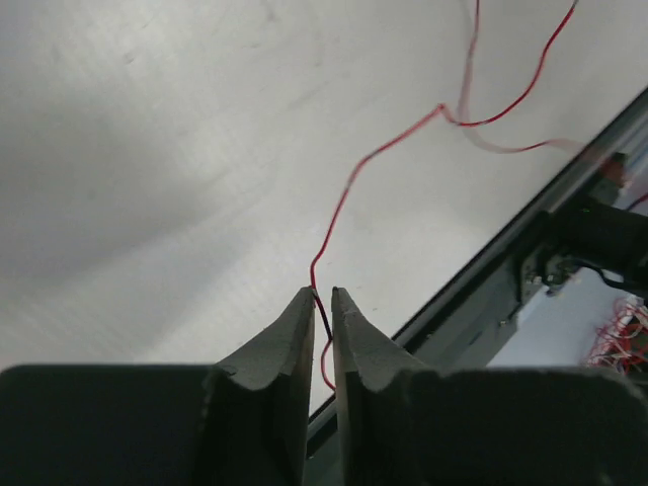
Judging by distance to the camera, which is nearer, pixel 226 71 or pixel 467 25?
pixel 226 71

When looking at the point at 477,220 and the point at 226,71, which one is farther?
the point at 477,220

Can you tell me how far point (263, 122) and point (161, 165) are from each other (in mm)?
48

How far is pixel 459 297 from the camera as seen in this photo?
1.149 ft

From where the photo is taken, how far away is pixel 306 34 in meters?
0.170

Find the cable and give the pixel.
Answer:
(362,164)

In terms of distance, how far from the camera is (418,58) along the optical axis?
0.214 meters

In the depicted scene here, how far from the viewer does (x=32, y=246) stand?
0.139m

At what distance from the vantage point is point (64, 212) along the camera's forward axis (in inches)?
5.57

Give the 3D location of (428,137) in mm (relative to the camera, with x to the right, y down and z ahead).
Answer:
(63, -69, 243)

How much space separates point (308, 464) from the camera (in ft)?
0.992

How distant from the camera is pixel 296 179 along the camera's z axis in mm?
197

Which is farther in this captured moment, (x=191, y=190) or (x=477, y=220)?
(x=477, y=220)

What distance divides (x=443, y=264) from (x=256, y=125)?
19.7 cm

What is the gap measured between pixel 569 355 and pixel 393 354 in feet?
2.343

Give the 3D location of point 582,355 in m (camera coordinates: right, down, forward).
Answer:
(0.466, 0.194, 0.715)

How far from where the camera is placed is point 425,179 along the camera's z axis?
0.845ft
